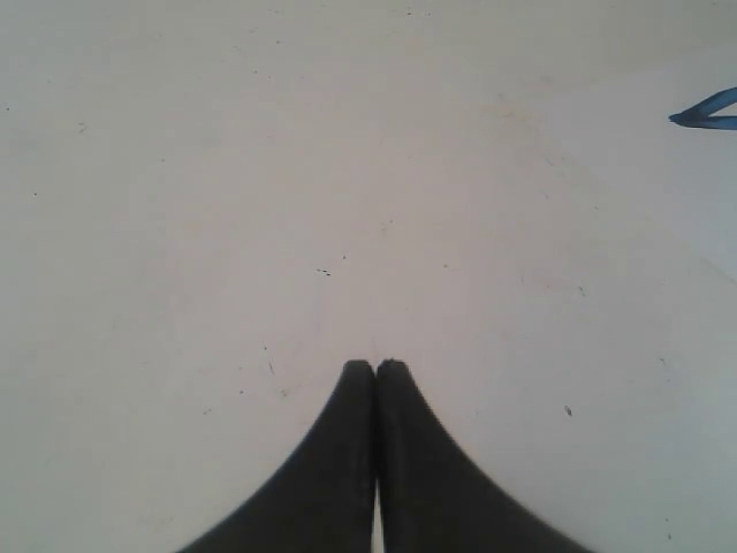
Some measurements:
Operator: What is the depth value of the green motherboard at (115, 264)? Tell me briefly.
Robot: This photo doesn't show any green motherboard.
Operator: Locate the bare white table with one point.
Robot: (174, 174)
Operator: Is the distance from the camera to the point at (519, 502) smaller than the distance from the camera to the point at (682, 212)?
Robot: Yes.
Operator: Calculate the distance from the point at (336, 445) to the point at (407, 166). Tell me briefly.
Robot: 0.319m
